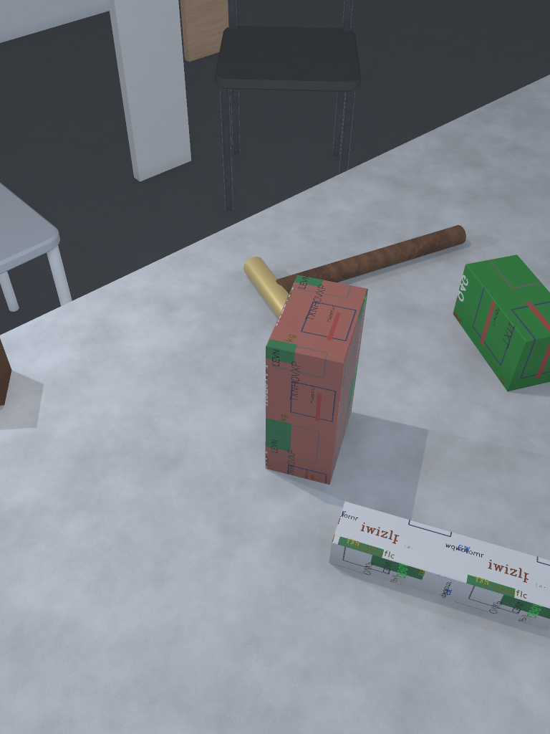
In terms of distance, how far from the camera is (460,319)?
828 mm

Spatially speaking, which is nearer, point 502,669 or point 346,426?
point 502,669

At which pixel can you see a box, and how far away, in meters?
(312, 376), 0.575 meters

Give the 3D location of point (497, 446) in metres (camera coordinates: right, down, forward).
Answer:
(0.221, 0.079, 0.707)

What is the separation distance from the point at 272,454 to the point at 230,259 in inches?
13.13

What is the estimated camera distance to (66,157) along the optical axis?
8.783 ft

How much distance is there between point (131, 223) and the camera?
2386 mm

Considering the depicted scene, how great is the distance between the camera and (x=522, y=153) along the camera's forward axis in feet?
3.625

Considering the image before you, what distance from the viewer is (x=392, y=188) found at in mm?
1033

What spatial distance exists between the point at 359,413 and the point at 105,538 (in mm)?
279

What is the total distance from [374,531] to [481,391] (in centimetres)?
23.7

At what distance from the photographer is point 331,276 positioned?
860 mm

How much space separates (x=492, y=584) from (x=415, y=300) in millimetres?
387

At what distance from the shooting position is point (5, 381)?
0.746 meters

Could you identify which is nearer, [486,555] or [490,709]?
[490,709]

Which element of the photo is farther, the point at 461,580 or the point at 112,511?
the point at 112,511

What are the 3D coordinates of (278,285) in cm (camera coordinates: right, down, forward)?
(0.4, -9.5, 83.6)

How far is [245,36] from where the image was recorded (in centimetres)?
233.0
